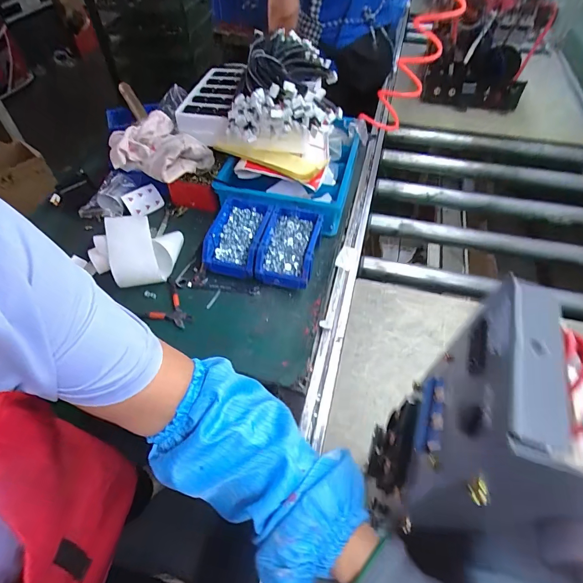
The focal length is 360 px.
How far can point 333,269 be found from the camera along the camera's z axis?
75.4cm

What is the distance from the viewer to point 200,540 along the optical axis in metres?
1.033

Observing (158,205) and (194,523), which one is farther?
(194,523)

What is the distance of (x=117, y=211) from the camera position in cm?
79.1

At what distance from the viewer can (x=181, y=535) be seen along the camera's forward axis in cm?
104.8

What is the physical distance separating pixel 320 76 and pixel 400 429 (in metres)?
0.880

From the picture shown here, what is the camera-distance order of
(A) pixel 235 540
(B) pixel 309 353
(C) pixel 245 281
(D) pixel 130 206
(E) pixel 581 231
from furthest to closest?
(A) pixel 235 540
(E) pixel 581 231
(D) pixel 130 206
(C) pixel 245 281
(B) pixel 309 353

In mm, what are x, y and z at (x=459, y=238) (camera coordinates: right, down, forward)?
(391, -123, 847)

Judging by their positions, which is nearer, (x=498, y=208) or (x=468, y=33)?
(x=498, y=208)

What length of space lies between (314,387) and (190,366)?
338mm

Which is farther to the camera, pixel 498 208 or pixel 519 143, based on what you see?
pixel 519 143

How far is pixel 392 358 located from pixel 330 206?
317 mm

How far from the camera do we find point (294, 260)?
2.265 ft

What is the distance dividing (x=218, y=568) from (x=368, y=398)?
0.795 meters

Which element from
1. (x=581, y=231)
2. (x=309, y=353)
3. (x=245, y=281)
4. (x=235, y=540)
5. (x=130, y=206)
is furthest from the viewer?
(x=235, y=540)

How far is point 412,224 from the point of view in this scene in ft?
2.821

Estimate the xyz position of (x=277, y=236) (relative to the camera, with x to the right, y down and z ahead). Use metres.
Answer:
(-0.028, -0.108, 0.723)

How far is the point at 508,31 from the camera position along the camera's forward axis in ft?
3.239

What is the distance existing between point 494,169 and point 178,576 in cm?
141.3

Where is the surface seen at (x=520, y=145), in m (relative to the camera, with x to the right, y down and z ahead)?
(0.667, -0.425, 1.058)

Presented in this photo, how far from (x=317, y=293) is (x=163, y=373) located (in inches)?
16.72

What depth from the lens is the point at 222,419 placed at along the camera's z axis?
28.5 cm

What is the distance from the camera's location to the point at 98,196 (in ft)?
2.607
